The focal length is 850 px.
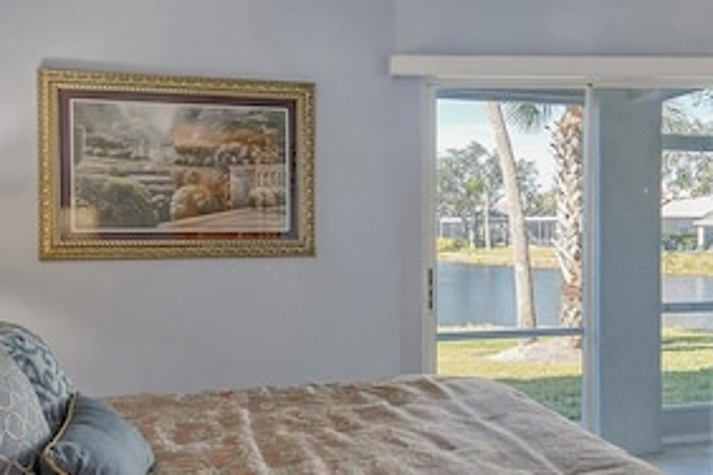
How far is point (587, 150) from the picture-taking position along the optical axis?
4024 millimetres

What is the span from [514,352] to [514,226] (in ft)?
2.04

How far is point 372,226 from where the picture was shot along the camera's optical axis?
3979 mm

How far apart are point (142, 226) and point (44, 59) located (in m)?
0.79

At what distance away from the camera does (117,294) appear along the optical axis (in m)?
3.83

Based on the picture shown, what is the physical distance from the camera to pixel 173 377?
388 cm

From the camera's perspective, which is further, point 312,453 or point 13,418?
point 312,453

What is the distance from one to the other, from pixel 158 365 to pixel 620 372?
7.12ft

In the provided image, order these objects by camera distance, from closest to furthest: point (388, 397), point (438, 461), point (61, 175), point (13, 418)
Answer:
1. point (13, 418)
2. point (438, 461)
3. point (388, 397)
4. point (61, 175)

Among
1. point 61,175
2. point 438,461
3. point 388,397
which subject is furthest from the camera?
point 61,175

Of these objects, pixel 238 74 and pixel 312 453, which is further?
pixel 238 74

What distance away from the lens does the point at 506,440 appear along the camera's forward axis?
7.07 feet

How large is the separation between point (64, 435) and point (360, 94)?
2514 millimetres

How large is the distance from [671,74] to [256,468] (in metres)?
2.79

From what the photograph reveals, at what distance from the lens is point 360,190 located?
156 inches

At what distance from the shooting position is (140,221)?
384cm

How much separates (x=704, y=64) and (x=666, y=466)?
6.54ft

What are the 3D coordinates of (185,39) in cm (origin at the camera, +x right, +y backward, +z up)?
(-72, -387, 87)

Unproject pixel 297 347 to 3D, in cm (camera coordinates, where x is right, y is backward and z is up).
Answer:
(-25, -395, -50)

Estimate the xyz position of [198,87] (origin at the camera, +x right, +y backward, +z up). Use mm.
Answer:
(-666, -3841, 656)

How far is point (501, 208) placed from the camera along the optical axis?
4057 millimetres

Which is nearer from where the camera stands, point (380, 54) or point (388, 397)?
point (388, 397)

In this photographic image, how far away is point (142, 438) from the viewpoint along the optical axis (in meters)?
2.22
